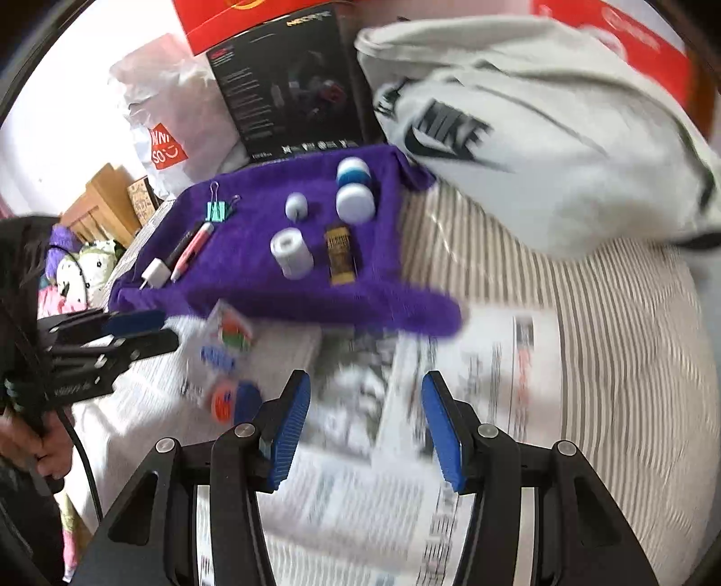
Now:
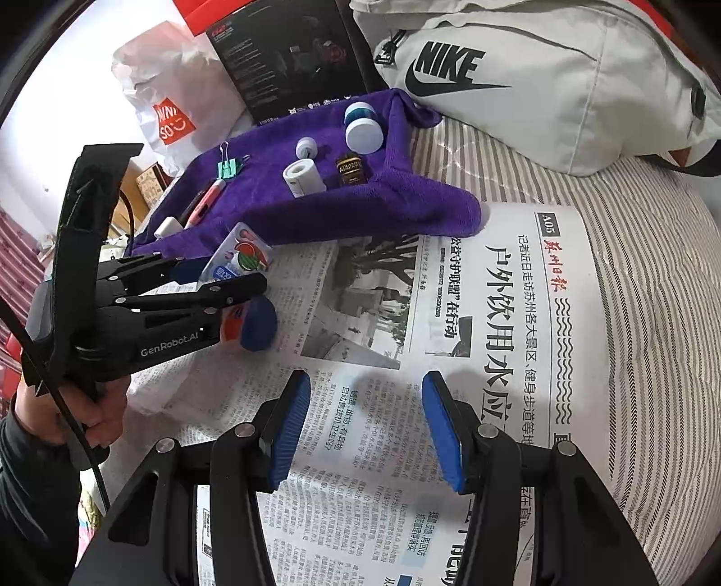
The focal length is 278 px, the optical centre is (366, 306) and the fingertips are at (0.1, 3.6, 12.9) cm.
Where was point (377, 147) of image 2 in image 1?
[367, 218]
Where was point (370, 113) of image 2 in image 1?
[364, 177]
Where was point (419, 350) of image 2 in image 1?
[389, 447]
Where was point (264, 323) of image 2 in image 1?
[252, 407]
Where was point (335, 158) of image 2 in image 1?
[324, 222]
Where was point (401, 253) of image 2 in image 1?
[380, 349]
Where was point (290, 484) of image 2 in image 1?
[278, 546]
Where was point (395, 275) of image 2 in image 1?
[373, 371]
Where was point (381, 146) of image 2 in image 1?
[372, 218]
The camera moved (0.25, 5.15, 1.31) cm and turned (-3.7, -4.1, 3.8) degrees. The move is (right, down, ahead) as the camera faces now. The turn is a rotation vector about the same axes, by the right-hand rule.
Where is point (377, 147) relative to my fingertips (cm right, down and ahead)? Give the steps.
Same point in image 1: (367, 218)
Lens distortion: too large to triangulate
Depth by eye ≈ 23.6 cm
Right of the camera ≈ 1.1 cm
Down from the camera ≈ -15.4 cm
Offset = (right, down, depth) - fingertips = (1.1, -15.4, 23.6) - (0.1, 3.6, 12.9) = (1.0, -19.0, 10.7) cm
Is that point where the fingertips would close? no
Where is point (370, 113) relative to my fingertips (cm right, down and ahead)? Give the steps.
Same point in image 1: (364, 177)
Lens distortion: too large to triangulate
Depth by eye ≈ 23.6 cm
Right of the camera ≈ 0.4 cm
Down from the camera ≈ -19.9 cm
Offset = (right, down, depth) - fingertips = (0.4, -19.9, 23.6) - (0.1, 3.6, 12.9) = (0.3, -23.5, 10.7) cm
Is that point where the fingertips would close? no
